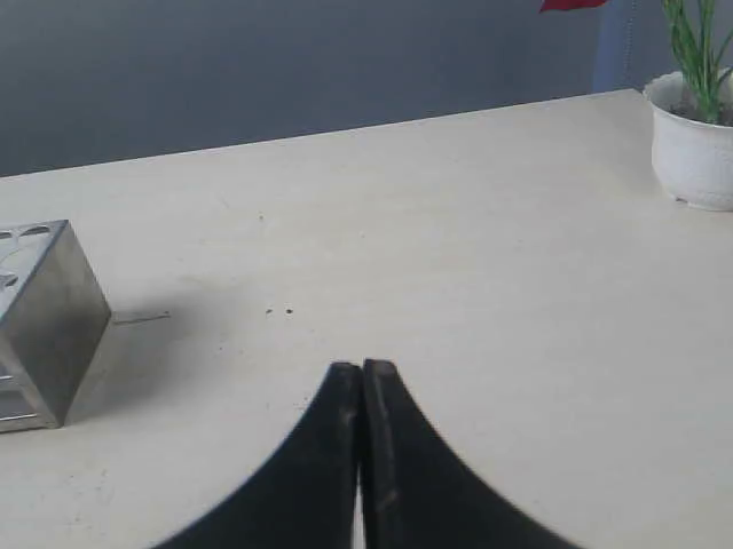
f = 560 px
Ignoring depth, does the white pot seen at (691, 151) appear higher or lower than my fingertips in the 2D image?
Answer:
higher
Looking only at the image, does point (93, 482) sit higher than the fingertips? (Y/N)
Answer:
N
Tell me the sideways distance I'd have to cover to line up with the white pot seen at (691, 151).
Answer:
right 26.6 cm
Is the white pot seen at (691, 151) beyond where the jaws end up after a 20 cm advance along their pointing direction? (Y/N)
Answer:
Y
